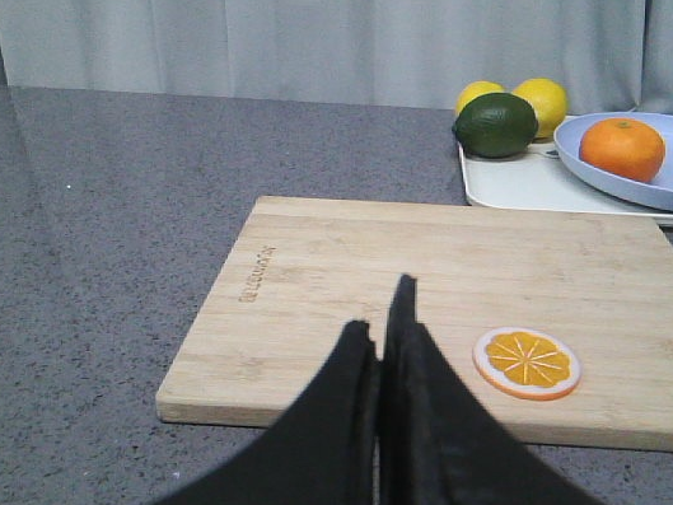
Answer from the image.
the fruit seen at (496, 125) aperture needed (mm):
82
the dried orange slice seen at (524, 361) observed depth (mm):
345
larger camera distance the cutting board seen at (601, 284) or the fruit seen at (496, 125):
fruit
